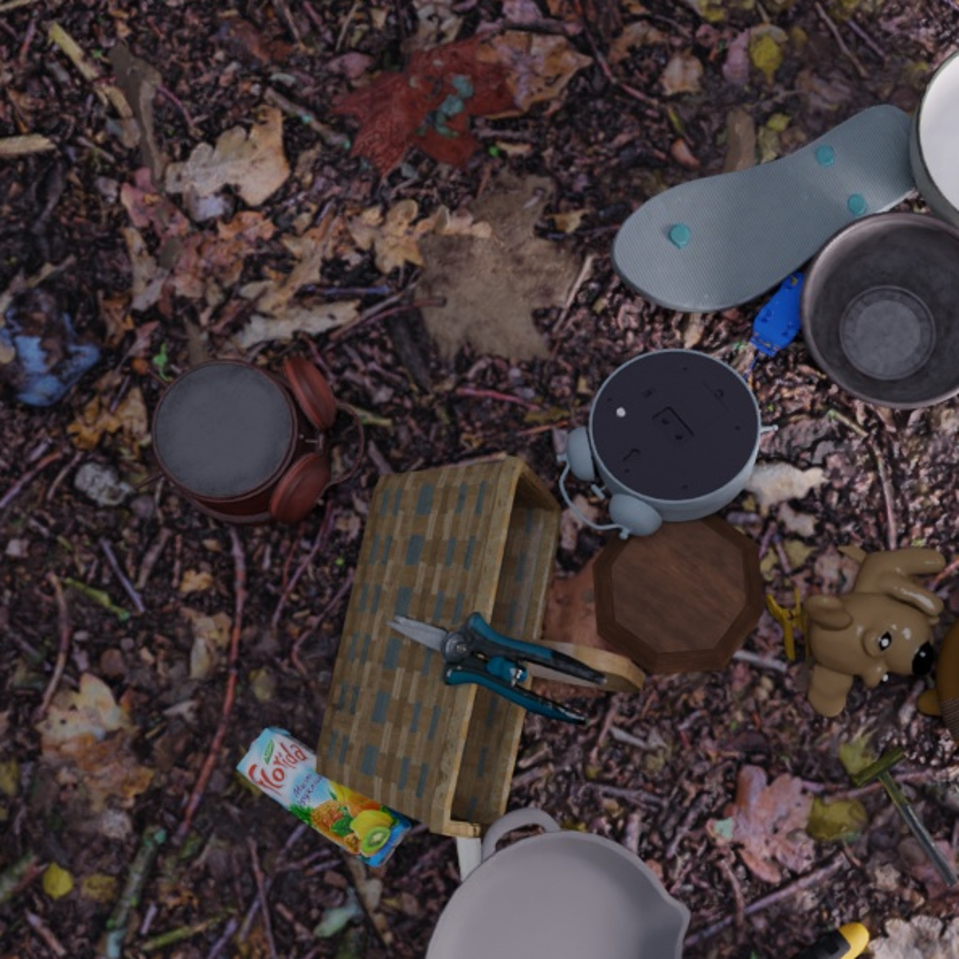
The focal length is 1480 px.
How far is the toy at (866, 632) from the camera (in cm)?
105.6
